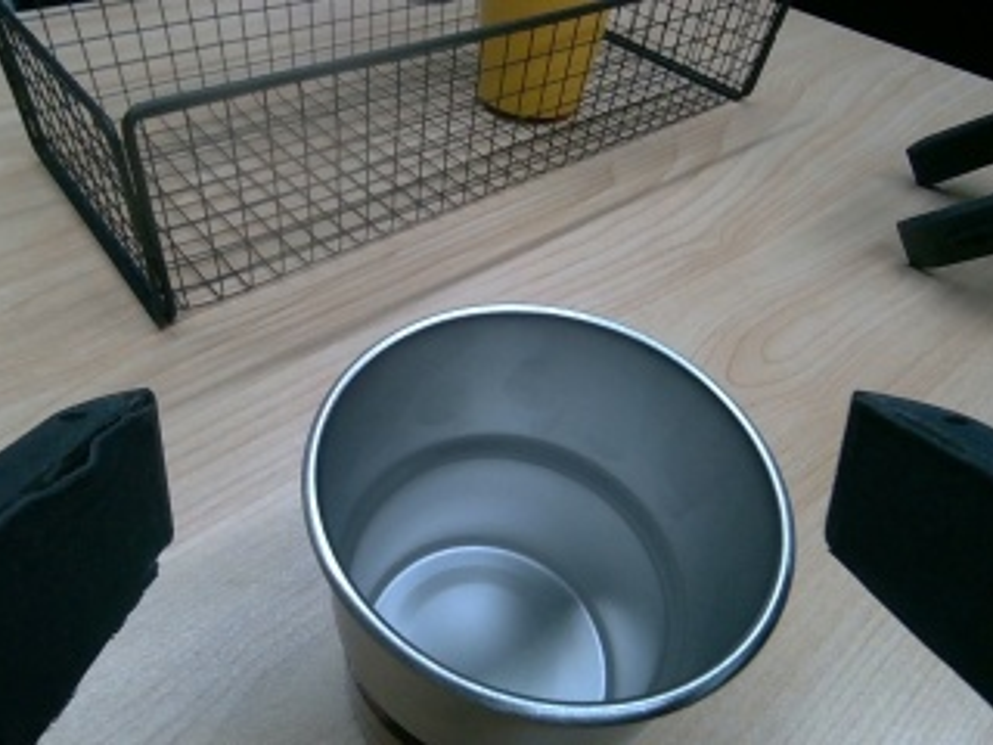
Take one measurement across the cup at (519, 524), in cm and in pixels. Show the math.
Real span ≈ 7.7 cm
Edge pixels: (308, 524), (792, 524)
Span in pixels = 792 − 308 = 484 px
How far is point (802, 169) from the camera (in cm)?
35.8
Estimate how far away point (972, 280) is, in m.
0.30
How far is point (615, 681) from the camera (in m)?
0.16
